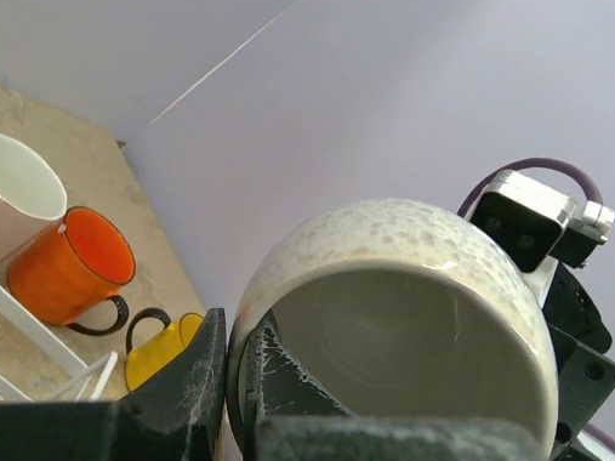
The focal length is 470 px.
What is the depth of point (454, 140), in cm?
68.5
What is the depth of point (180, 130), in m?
0.857
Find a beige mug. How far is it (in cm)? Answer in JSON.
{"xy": [397, 302], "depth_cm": 16.0}
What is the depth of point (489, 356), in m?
0.138
